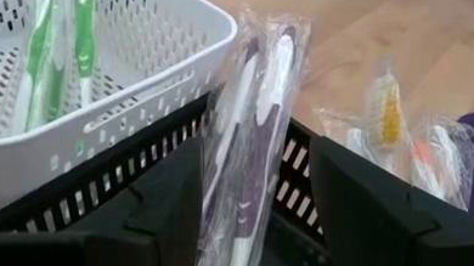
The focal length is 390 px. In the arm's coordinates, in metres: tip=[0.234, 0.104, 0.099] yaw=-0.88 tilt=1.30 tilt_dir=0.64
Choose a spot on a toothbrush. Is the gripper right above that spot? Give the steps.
Toothbrush: at (272, 91)
Spot straight below the gripper: (219, 252)
Gap right in the picture ≈ 0.021 m
Gap up in the picture ≈ 0.069 m
Picture right, in the arm's axes = (cos(yaw), sin(yaw)) = (cos(-0.88), sin(-0.88)) = (0.637, -0.771)
Picture up, in the arm's axes = (-sin(yaw), cos(yaw)) = (0.771, 0.637)
Move = gap right × picture right + gap up × picture up = 0.021 × (0.637, -0.771) + 0.069 × (0.771, 0.637) = (0.067, 0.028) m
New position = tip + move = (0.234, 0.104) + (0.067, 0.028) = (0.301, 0.132) m
Length of the move = √(0.067² + 0.028²) = 0.073 m
Lined up (within 0.02 m)? 0.073 ≥ 0.02, so no
